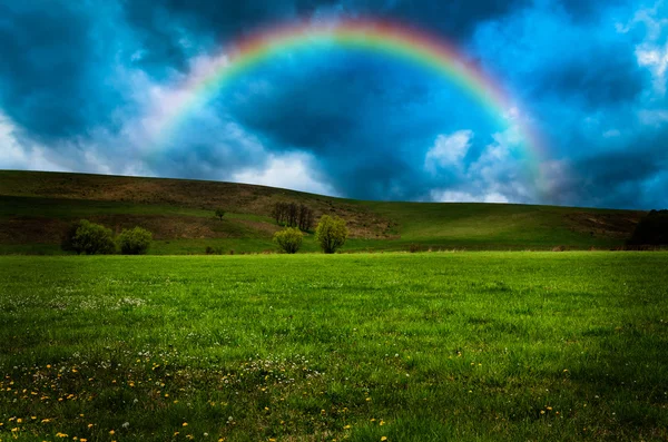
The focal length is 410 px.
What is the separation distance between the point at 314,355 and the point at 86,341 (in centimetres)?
638

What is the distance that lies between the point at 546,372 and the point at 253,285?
58.2 feet

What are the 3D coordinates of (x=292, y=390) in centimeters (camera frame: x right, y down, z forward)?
(-80, 323, 774)

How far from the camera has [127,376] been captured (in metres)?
8.49

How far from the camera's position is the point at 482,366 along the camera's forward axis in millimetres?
8664

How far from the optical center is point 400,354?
31.8ft

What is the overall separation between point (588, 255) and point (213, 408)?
177ft

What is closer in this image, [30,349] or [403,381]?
[403,381]

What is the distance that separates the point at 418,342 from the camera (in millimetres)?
10711

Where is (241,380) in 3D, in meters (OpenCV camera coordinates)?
(-1.89, 3.23, 8.25)

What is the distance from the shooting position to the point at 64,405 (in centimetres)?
699

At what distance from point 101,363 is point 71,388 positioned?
4.23 feet

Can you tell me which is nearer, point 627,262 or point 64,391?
point 64,391

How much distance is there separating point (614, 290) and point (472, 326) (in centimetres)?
1190

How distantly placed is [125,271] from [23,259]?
27.8 m

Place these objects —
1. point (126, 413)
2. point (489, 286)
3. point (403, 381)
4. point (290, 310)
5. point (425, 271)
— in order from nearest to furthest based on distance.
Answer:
point (126, 413)
point (403, 381)
point (290, 310)
point (489, 286)
point (425, 271)

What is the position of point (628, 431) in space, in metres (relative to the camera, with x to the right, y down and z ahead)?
(4.36, 3.11, 6.01)

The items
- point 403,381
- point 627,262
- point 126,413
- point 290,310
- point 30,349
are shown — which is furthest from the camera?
point 627,262

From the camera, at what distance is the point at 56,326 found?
42.0 ft

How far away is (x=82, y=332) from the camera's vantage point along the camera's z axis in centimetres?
1201

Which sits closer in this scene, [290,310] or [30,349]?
[30,349]

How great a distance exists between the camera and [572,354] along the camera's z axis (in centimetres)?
951

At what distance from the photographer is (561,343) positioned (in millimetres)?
10516
